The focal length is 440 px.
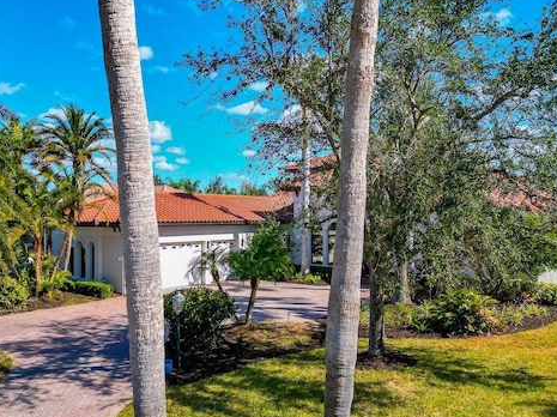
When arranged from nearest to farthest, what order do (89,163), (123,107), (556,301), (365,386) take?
(123,107)
(365,386)
(556,301)
(89,163)

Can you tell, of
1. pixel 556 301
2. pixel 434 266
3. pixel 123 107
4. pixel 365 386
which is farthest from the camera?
pixel 556 301

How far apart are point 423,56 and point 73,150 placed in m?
18.0

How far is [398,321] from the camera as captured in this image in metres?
15.6

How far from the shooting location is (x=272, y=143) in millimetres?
11049

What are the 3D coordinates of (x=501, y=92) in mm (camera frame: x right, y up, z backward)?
(4474, 2318, -8849)

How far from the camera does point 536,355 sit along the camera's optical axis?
12196mm

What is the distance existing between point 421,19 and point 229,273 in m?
20.3

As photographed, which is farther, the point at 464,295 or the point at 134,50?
the point at 464,295

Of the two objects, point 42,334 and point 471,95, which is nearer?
point 471,95

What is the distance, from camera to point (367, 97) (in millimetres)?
4723

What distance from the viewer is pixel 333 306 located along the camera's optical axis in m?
4.70

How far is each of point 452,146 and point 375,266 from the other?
10.6 ft

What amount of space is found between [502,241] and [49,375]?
10881 mm

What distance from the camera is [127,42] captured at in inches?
145

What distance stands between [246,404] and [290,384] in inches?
56.0

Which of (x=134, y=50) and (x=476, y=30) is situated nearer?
(x=134, y=50)

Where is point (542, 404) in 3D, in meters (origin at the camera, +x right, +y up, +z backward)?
(5.41, -4.02, -8.95)

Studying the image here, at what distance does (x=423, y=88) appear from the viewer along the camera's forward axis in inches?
383

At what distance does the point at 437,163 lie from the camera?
8.27m

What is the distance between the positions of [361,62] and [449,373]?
29.4 feet

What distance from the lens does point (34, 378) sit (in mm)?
10893

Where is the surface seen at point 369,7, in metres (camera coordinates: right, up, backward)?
(0.96, 2.12, -4.68)
